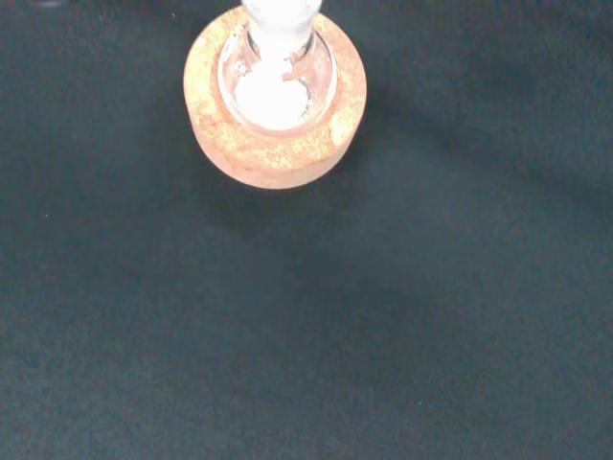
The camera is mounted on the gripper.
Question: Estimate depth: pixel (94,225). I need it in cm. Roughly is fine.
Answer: 26 cm.

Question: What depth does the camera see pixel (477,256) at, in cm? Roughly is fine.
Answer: 28 cm.

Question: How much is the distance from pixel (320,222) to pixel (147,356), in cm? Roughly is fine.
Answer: 10 cm.

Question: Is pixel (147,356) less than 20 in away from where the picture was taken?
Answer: Yes.

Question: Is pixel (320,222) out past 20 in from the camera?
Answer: No.

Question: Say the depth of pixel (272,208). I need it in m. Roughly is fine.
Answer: 0.27 m.

